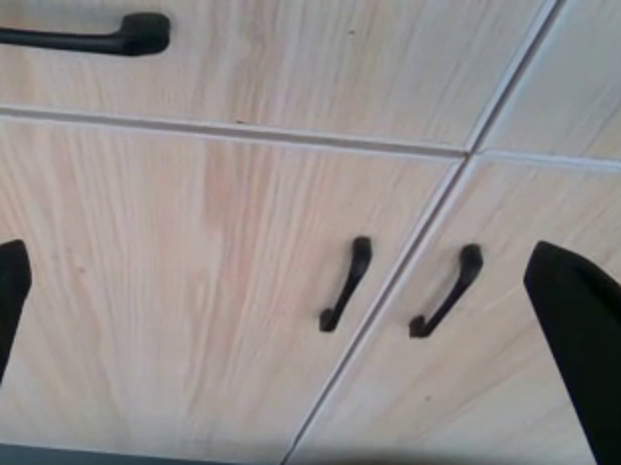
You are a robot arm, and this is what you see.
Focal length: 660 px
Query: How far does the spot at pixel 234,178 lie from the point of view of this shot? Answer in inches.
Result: Approximately 14.9 in.
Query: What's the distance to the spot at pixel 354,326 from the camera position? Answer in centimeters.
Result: Approximately 53.9 cm.
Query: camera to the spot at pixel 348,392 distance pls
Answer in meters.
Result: Approximately 0.674 m.
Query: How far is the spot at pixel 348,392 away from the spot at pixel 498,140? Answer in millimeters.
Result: Approximately 383 mm.
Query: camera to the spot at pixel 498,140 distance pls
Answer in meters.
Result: Approximately 0.359 m.
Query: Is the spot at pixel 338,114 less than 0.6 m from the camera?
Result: Yes.
